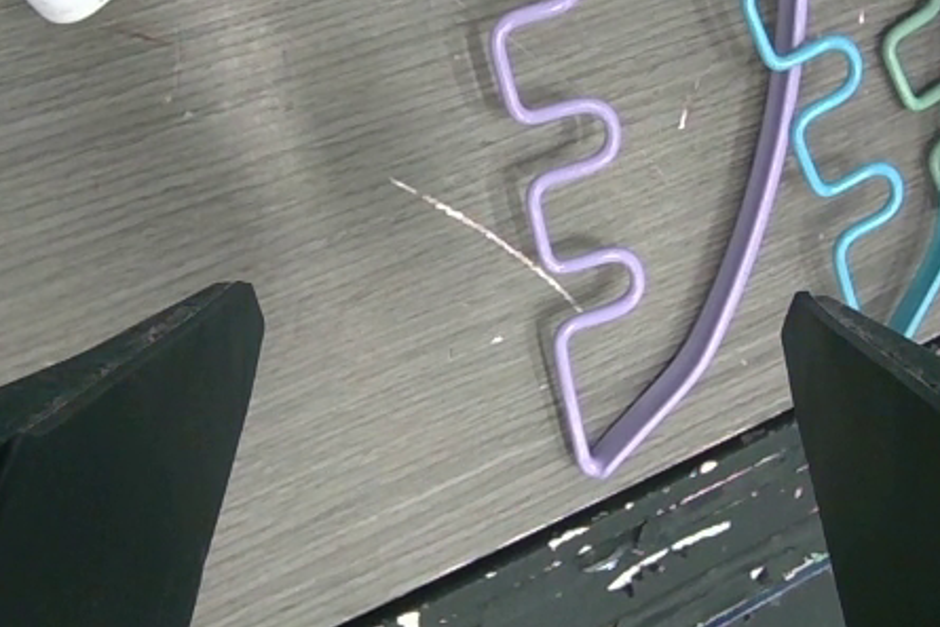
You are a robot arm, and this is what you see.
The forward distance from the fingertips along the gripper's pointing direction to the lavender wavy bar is 0.05 meters.
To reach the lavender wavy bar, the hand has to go right.
